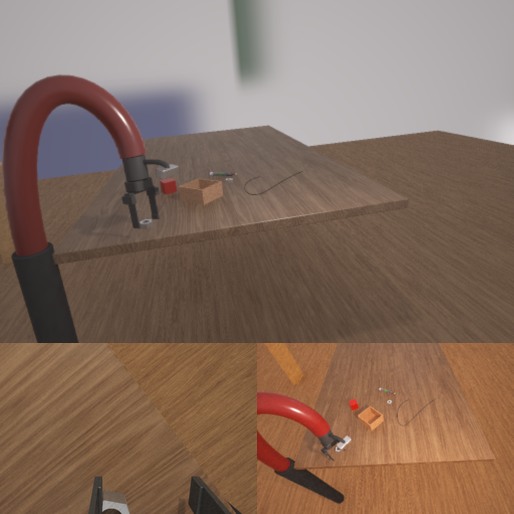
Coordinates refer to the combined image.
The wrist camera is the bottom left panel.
[request] Up or down in my own frame, to aim at the nut at (115, 501)?
[reply] down
[request] Left or right of the gripper: the nut at (115, 501)?
[reply] left
[request] The nut at (115, 501) — depth? Use mm. Number only.
[reply] 153
